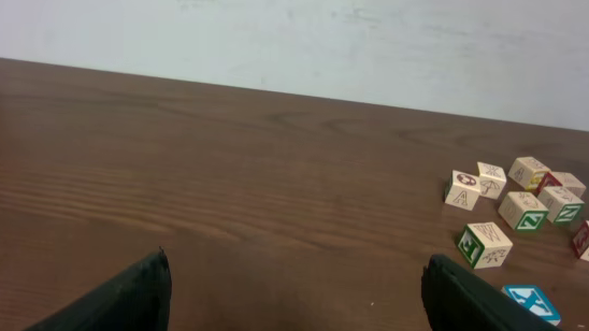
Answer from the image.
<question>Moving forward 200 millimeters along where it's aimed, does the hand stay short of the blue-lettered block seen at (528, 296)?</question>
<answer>No.</answer>
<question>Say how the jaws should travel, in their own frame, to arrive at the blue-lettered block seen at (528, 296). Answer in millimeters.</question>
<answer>right: 176; down: 145; forward: 117</answer>
